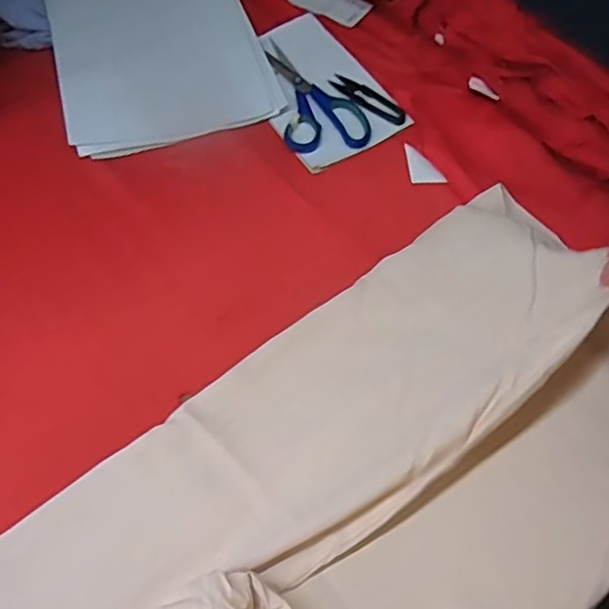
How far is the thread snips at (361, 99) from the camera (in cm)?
64.5
